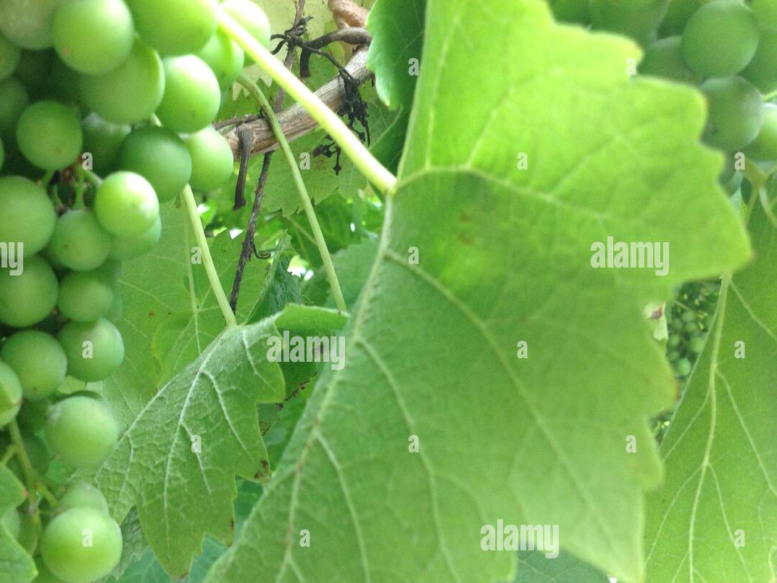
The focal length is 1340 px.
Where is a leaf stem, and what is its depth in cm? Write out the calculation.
Pixel: (300, 190)
Endpoints: (242, 75), (347, 310)
Size in pixels = sqrt((347 - 242)^2 + (310 - 75)^2) = 257 px
Actual size: about 5.3 cm
Distance = focal length * actual size / size in pixels = 1340 * 5.3 / 257 = 27.6 cm
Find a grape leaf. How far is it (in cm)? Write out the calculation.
Pixel: (202, 441)
Endpoints: (144, 531), (289, 307)
Size in pixels = sqrt((289 - 144)^2 + (531 - 307)^2) = 267 px
Actual size: about 5.1 cm
Distance = focal length * actual size / size in pixels = 1340 * 5.1 / 267 = 25.6 cm
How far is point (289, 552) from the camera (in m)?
0.20
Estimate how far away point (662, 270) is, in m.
0.18
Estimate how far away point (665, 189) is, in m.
0.18
